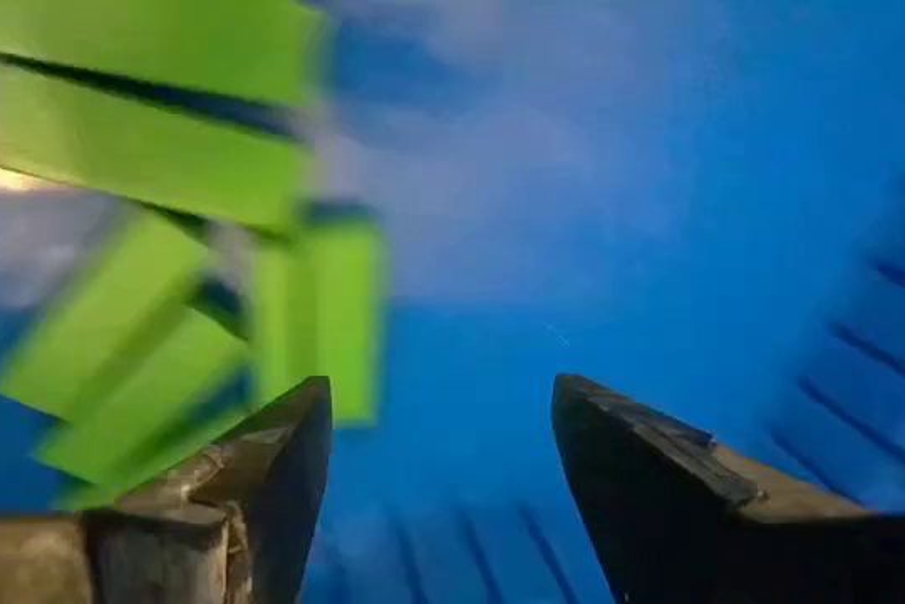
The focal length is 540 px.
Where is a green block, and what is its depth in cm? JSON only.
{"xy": [136, 282], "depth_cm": 15.4}
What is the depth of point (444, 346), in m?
0.208
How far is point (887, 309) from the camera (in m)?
0.220
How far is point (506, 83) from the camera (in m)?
0.163
